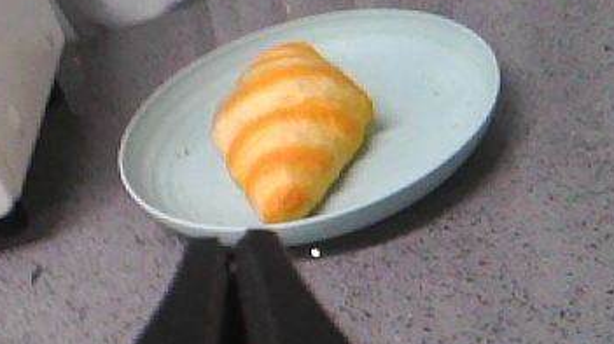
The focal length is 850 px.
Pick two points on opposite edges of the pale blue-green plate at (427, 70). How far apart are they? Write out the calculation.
Real size ≈ 19.4 cm
Edge pixels: (123, 183), (500, 75)
Size in the image = sqrt((500 - 123)^2 + (183 - 75)^2) = 392 px
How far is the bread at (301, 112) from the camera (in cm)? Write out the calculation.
Real size ≈ 7.6 cm
Edge pixels: (241, 187), (337, 69)
Size in the image = sqrt((337 - 241)^2 + (187 - 69)^2) = 152 px
Depth = focal length * real size / size in the image = 850 * 7.6 / 152 = 42.5 cm
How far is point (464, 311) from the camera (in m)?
0.33
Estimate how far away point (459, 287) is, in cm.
33.6
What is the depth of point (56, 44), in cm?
57.9
